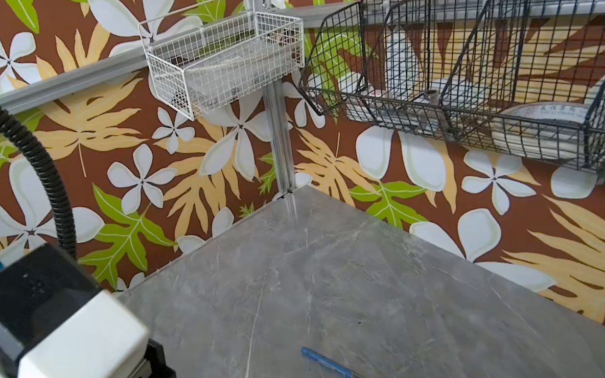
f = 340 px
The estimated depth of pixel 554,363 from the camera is 0.505 meters.
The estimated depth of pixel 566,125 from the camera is 0.320 meters.
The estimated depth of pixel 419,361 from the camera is 0.515 meters.
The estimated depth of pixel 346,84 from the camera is 0.691 meters.
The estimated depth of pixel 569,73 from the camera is 0.460 meters.
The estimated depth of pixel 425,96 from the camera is 0.551 meters.
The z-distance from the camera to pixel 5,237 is 0.532 meters.
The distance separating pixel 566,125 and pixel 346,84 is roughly 0.414 meters.
